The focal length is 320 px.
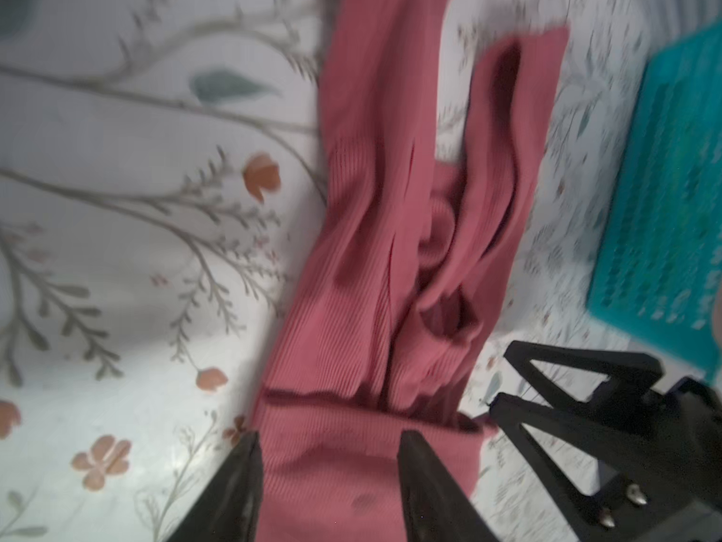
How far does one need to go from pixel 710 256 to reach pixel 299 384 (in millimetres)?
371

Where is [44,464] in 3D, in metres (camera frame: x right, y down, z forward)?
(-0.095, 0.055, 0.089)

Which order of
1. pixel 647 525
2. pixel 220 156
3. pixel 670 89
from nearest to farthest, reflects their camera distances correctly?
pixel 220 156
pixel 647 525
pixel 670 89

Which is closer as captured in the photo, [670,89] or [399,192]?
[399,192]

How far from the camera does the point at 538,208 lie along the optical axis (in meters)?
0.27

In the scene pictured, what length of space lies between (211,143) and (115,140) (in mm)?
27

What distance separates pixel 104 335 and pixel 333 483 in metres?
0.10

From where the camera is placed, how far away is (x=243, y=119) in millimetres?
109

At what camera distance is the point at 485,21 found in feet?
0.60

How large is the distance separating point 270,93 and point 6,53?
2.72 inches

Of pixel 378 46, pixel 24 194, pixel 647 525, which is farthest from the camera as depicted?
pixel 647 525

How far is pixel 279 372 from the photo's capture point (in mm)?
123

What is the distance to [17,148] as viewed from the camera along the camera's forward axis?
2.92 inches

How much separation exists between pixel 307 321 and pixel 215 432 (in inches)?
2.14

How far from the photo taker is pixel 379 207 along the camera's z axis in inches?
5.16

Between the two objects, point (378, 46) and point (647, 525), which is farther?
point (647, 525)

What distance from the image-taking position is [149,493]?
11.0cm

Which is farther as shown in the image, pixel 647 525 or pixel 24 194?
pixel 647 525

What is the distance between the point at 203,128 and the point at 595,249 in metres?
0.40

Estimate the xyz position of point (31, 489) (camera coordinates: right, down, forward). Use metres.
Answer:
(-0.098, 0.061, 0.088)

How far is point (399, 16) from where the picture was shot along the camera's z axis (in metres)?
0.13

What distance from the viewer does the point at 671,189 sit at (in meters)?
0.33

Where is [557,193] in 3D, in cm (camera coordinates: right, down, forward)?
(16.5, -6.2, 28.3)
